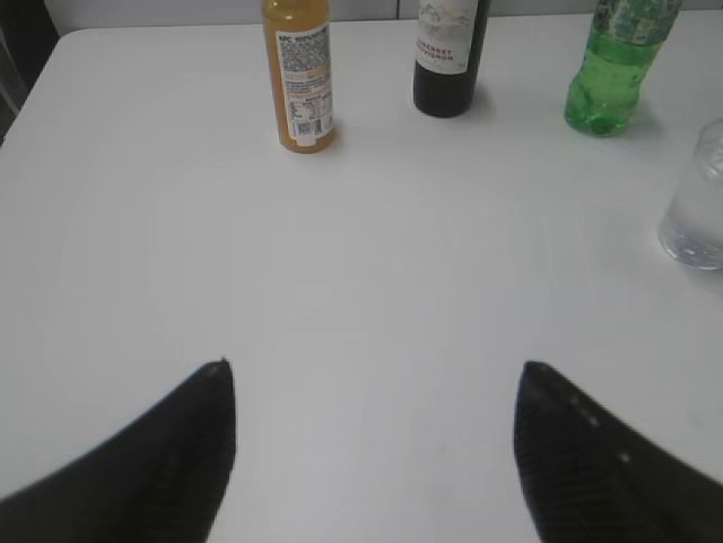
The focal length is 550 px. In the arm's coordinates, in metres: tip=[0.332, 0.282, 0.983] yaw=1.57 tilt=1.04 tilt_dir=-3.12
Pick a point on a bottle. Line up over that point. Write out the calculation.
Bottle: pixel (295, 23)
Spot straight below the gripper: below the image
Offset right in the image ≈ -0.056 m
Offset up in the image ≈ 0.325 m
Image right, in the arm's axes = (cos(yaw), sin(yaw)) = (cos(1.57), sin(1.57)) = (0.001, 1.000)
Image up, in the arm's axes = (-sin(yaw), cos(yaw)) = (-1.000, 0.001)
Move = offset right × image right + offset up × image up = -0.056 × (0.001, 1.000) + 0.325 × (-1.000, 0.001) = (-0.325, -0.056) m
New position = tip + move = (0.332, 0.282) + (-0.325, -0.056) = (0.007, 0.226) m
Distance to move = √((-0.325)² + (-0.056)²) = 0.330 m
Lined up to begin with (within 0.02 m)? 0.330 ≥ 0.02, so no
